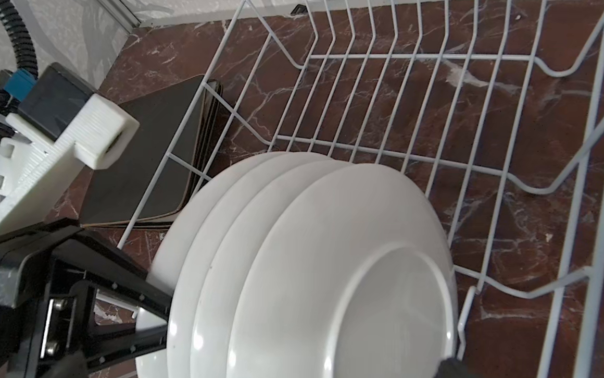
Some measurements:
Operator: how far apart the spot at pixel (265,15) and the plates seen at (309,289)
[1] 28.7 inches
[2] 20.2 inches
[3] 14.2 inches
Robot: 2
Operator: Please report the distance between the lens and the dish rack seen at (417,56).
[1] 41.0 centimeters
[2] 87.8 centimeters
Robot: 1
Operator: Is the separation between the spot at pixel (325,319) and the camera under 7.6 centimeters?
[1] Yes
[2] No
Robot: 2
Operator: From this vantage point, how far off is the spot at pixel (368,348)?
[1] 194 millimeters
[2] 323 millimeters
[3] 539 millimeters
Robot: 1
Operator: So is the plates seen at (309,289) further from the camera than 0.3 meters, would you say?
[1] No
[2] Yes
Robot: 1
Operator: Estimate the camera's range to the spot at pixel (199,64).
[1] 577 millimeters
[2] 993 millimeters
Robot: 1
